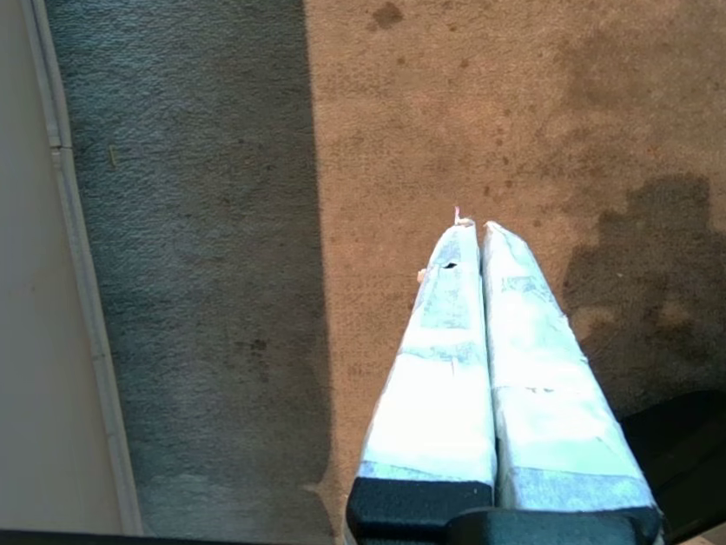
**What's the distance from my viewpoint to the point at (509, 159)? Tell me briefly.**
It's about 49.8 cm away.

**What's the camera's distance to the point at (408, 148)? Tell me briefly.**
50.8 cm, roughly.

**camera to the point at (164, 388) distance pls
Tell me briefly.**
I'd say 60.5 cm.

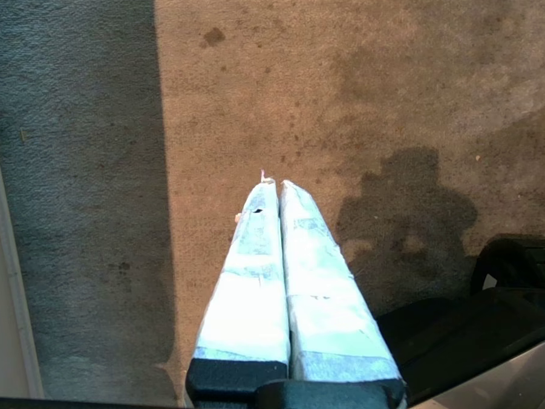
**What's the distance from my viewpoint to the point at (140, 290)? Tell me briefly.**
It's about 55.6 cm away.

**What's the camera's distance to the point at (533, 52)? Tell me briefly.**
50.4 cm, roughly.

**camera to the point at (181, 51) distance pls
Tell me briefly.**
I'd say 48.3 cm.

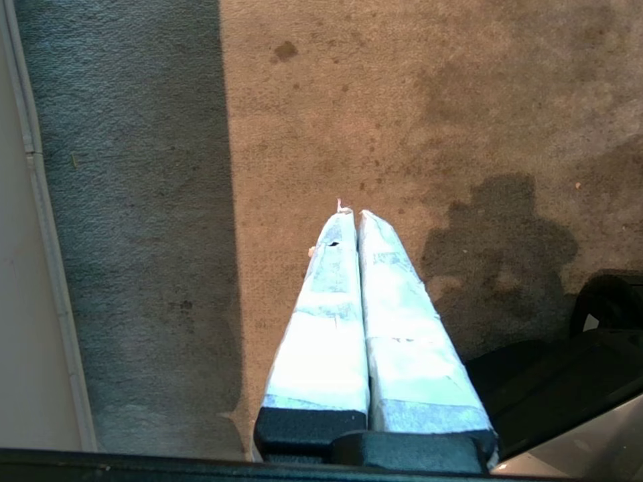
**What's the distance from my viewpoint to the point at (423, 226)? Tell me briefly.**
It's about 53.1 cm away.

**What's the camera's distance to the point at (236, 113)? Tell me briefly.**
50.1 cm, roughly.

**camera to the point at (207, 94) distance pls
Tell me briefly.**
I'd say 49.5 cm.

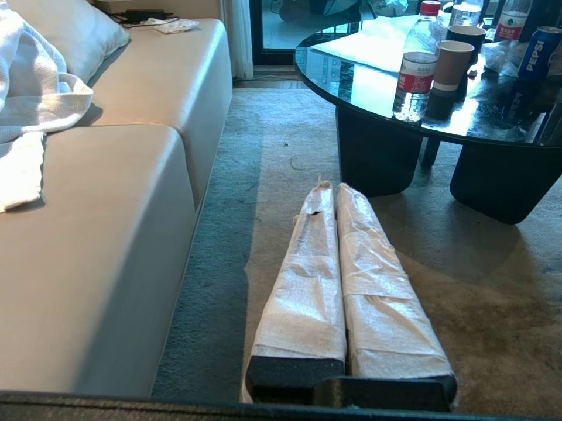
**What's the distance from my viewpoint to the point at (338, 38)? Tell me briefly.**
It's about 119.9 cm away.

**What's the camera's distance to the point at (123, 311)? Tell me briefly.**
49.0 cm, roughly.

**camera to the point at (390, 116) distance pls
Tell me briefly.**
I'd say 77.4 cm.

